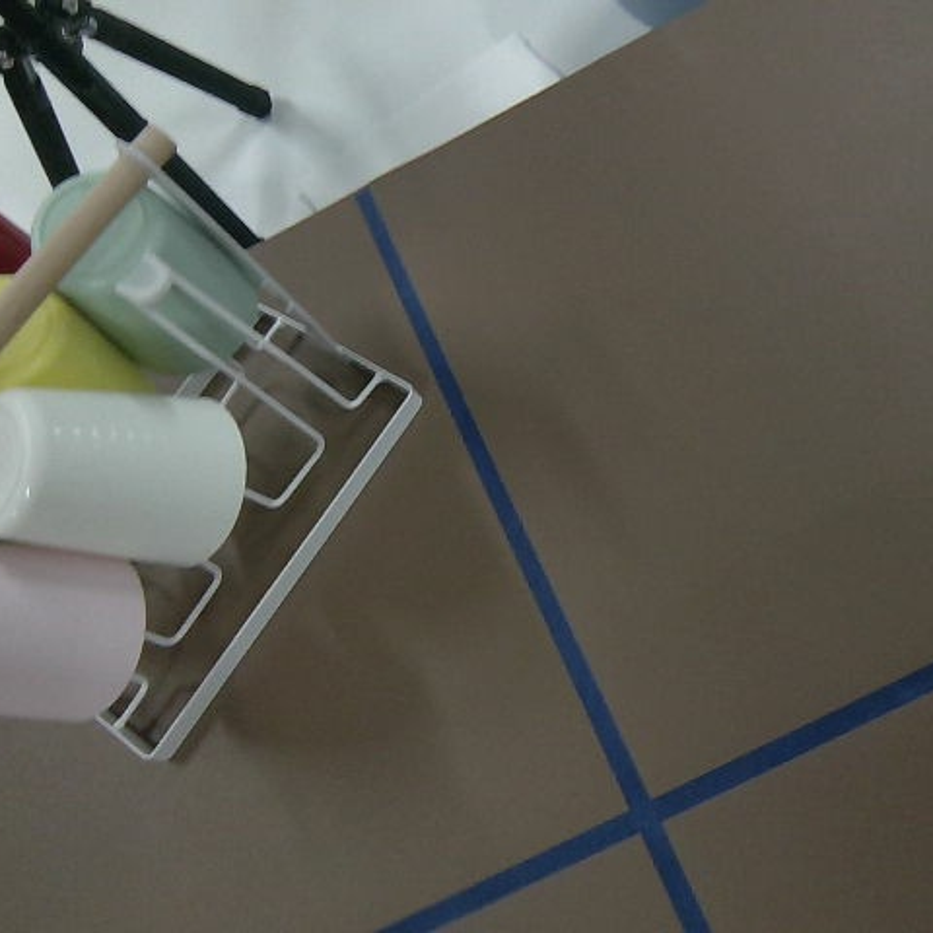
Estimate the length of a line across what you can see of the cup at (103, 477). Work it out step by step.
True size ≈ 6.3 cm
Edges: (99, 552), (108, 393)
Size in pixels = sqrt((108 - 99)^2 + (552 - 393)^2) = 159 px
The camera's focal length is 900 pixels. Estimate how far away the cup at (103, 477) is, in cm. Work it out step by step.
Distance from the camera = focal length * true size / size in pixels = 900 * 6.3 / 159 = 35.7 cm
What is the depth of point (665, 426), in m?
0.44
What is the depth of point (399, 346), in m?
0.50
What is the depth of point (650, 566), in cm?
41.8
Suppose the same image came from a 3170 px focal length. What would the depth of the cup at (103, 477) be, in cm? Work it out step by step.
Distance from the camera = focal length * true size / size in pixels = 3170 * 6.3 / 159 = 125.6 cm
